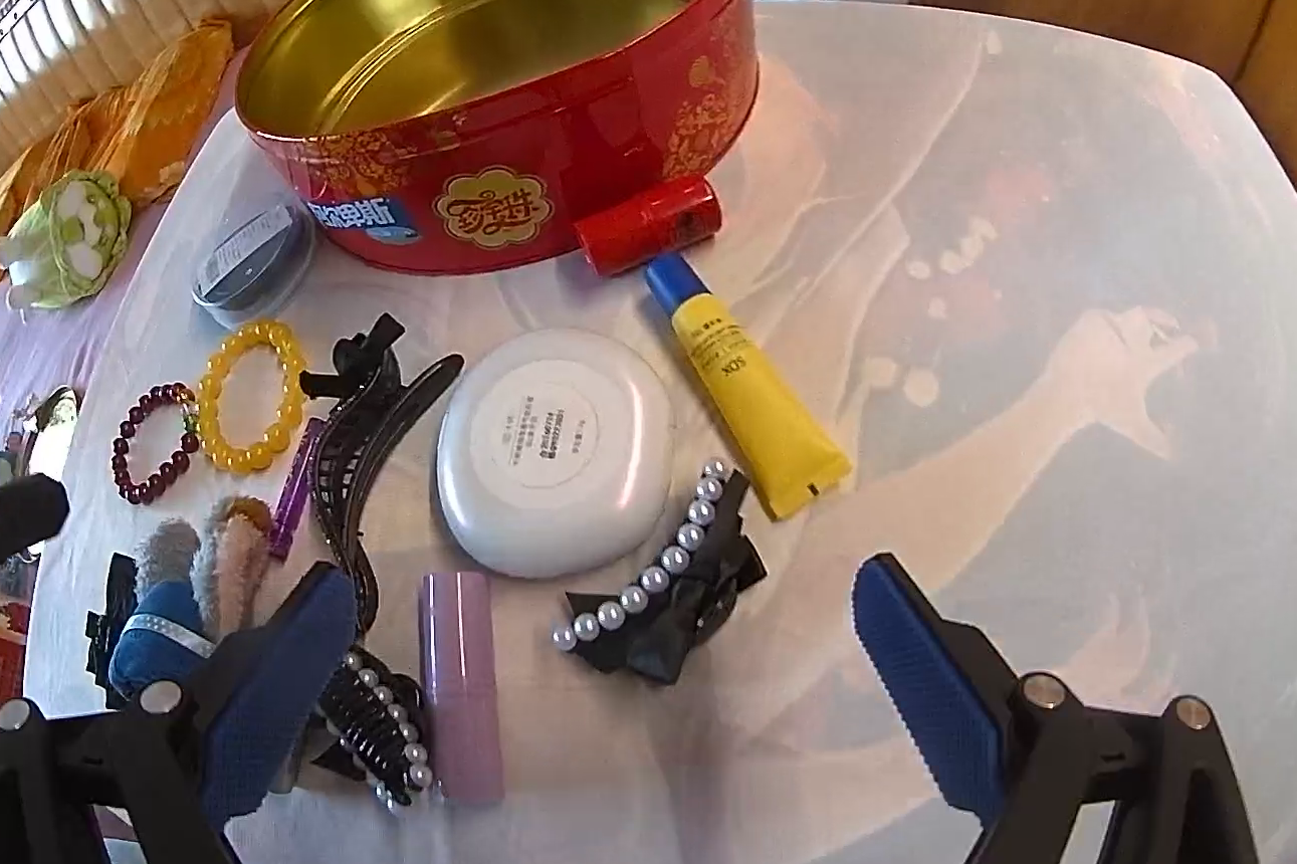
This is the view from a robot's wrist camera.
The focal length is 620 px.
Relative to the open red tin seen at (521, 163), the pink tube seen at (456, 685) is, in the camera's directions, 1.4 centimetres left, 16.6 centimetres down and 4.1 centimetres back.
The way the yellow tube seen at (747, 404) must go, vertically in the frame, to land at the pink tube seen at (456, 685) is down.
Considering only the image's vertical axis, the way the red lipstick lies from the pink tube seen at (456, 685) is up.
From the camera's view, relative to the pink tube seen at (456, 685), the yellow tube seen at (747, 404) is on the right.
